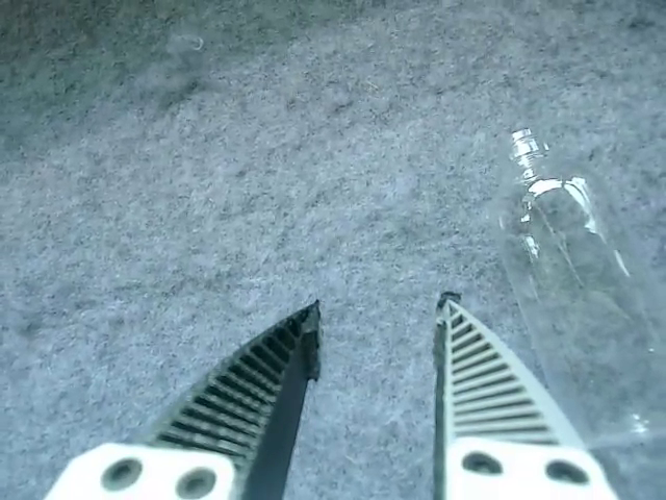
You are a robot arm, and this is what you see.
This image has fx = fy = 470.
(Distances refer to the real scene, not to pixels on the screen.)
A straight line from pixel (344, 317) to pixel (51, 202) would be 16.8 cm long.
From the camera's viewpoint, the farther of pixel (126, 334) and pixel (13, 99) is pixel (13, 99).
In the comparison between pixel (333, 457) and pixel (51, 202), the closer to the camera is pixel (333, 457).
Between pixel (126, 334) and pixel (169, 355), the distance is 2.4 cm.
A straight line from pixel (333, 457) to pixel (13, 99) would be 27.9 cm long.
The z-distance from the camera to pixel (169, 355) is 19.7 cm.
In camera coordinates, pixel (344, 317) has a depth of 18.9 cm.
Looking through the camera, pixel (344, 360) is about 18.2 cm away.
